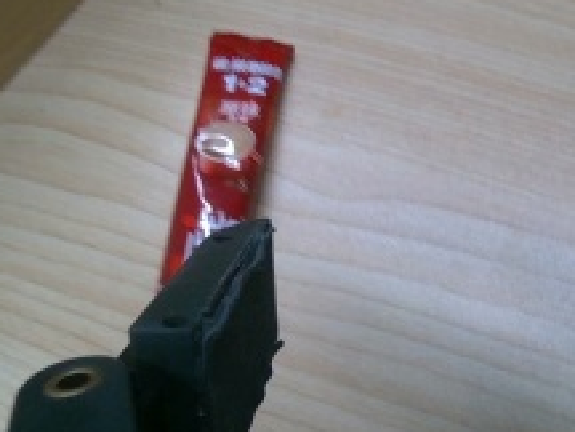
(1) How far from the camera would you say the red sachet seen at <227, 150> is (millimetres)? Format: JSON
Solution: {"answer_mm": 167}
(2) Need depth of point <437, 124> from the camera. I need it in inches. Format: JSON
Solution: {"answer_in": 6.6}
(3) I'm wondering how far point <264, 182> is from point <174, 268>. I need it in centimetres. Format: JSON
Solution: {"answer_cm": 3.6}
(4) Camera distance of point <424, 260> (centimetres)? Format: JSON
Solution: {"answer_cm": 14.8}
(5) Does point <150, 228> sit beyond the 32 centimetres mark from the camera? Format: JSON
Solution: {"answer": false}
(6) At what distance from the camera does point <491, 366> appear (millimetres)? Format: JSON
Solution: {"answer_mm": 130}
